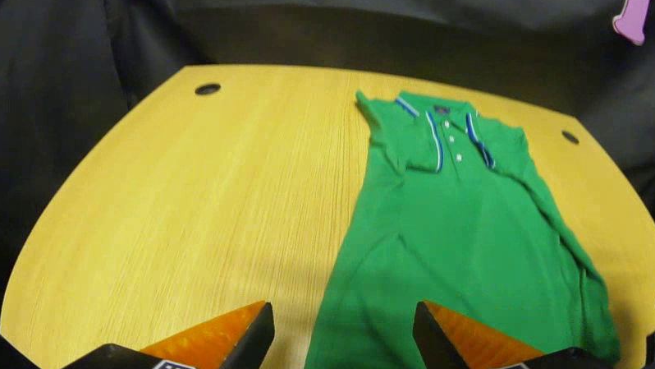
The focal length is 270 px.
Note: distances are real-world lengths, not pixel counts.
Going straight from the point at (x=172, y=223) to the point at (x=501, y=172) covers 453mm.
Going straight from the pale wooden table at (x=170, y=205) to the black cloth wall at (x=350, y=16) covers 486mm.
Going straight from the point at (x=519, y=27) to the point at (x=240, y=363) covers 689mm.
